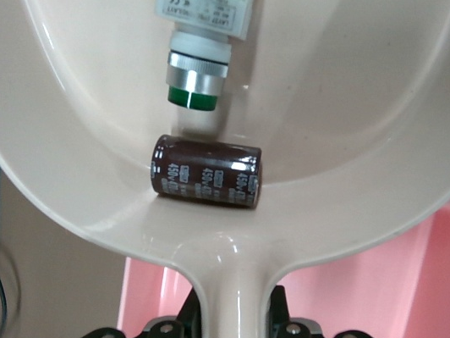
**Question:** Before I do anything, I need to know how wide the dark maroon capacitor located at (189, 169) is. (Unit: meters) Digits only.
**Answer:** 0.028

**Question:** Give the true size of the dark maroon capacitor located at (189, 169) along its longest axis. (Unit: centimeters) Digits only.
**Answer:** 5.2

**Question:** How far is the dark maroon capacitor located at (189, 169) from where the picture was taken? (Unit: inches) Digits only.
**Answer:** 6.1

